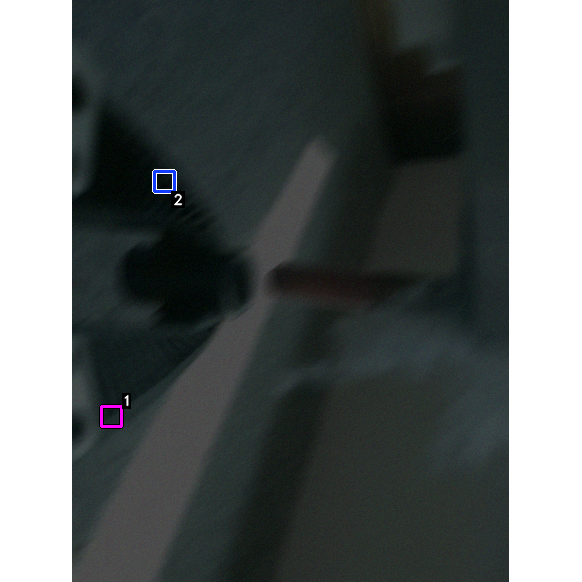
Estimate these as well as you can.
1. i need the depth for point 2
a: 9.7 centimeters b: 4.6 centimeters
a
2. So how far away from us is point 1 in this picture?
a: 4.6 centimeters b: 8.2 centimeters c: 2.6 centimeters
b
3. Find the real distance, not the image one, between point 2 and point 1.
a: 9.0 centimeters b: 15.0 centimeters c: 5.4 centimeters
c
